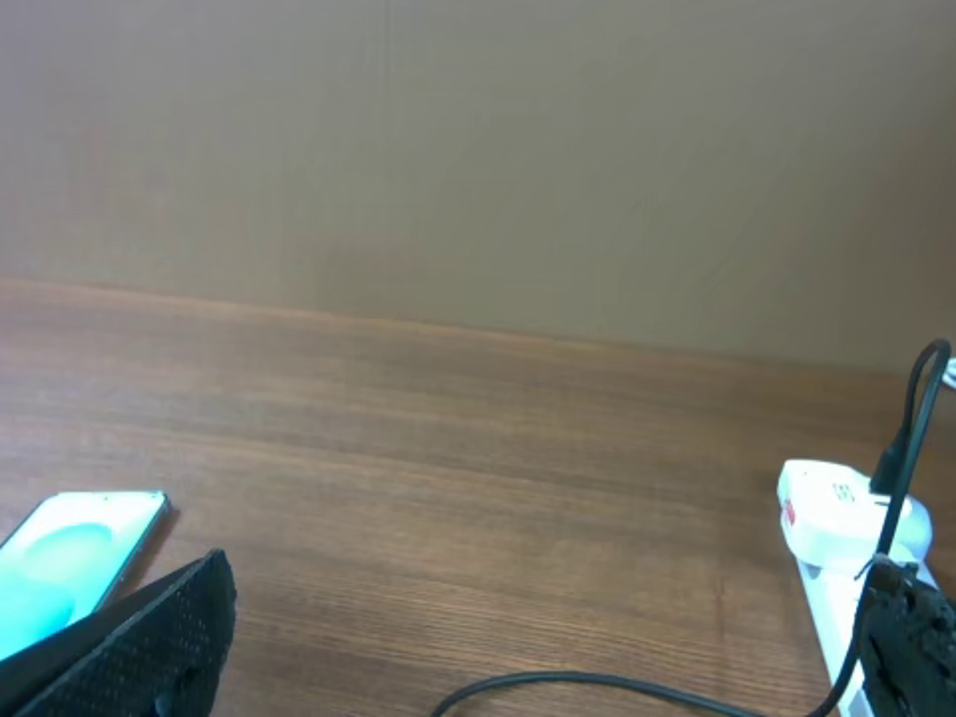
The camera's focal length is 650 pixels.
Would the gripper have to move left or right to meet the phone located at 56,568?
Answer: Left
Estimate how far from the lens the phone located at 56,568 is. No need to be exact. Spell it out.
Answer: Three hundred twenty-one millimetres
